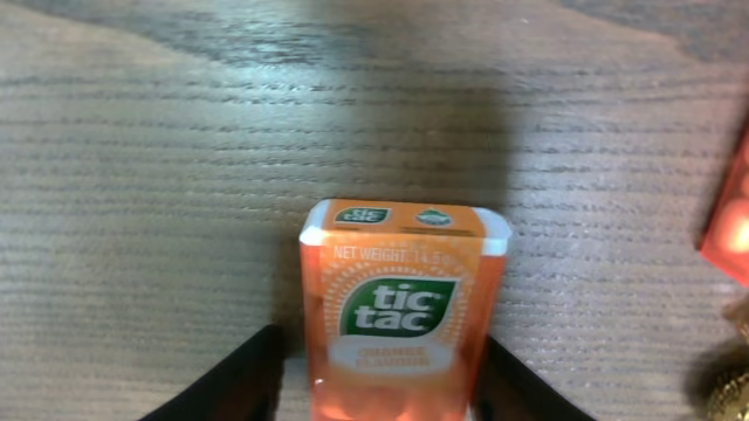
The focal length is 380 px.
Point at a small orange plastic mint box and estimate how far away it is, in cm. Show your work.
Position in the image: (404, 261)
Edges: (306, 310), (492, 310)
Size in pixels = 492 - 306 = 186 px
True size ≈ 3.7 cm
Depth = focal length × true size / size in pixels = 380 × 3.7 / 186 = 7.6 cm
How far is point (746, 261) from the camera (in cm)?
7.9
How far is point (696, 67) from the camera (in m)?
0.07
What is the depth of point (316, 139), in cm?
7.6
